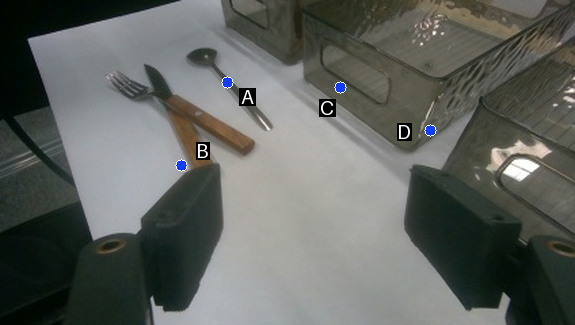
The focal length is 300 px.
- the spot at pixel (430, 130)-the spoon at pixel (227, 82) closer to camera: the spot at pixel (430, 130)
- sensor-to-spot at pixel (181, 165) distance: 0.254 metres
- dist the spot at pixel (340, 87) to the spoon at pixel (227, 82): 0.130 metres
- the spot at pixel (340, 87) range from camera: 0.283 metres
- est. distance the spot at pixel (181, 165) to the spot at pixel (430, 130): 0.216 metres
